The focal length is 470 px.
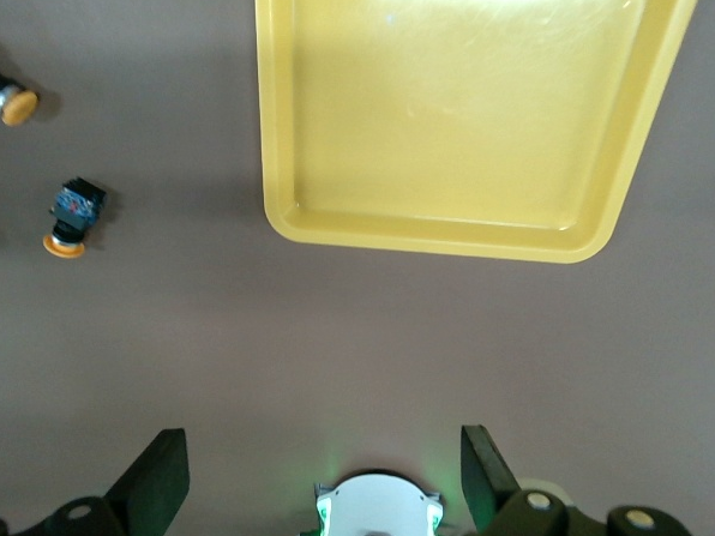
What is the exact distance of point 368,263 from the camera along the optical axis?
0.501m

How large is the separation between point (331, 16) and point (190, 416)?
1.766ft

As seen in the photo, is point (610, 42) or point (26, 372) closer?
point (610, 42)

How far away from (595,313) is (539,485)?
0.977 ft

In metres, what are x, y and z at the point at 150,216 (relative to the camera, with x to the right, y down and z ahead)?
(-0.222, -0.055, 0.496)

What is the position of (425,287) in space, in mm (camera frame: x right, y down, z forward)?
(74, 21, 510)

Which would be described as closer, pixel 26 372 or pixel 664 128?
pixel 664 128

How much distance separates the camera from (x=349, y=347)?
0.561 m

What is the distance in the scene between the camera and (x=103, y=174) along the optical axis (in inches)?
18.75

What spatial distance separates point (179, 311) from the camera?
55.5cm

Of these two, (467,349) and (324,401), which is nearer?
(467,349)

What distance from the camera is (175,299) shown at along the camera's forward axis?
54.8 centimetres

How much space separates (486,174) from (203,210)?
29.0cm

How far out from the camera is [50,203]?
1.632 feet

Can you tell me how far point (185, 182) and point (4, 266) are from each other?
0.878ft

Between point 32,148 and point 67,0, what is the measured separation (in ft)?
0.502

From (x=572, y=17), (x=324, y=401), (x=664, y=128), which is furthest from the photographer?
(x=324, y=401)

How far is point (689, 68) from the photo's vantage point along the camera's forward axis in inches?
15.12

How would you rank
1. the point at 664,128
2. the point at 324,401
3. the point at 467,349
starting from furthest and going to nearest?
the point at 324,401 > the point at 467,349 > the point at 664,128

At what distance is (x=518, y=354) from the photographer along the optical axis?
21.44 inches

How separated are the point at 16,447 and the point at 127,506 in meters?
0.801

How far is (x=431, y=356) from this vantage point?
0.558 m

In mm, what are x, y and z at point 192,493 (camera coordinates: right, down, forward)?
(-264, 360, 736)
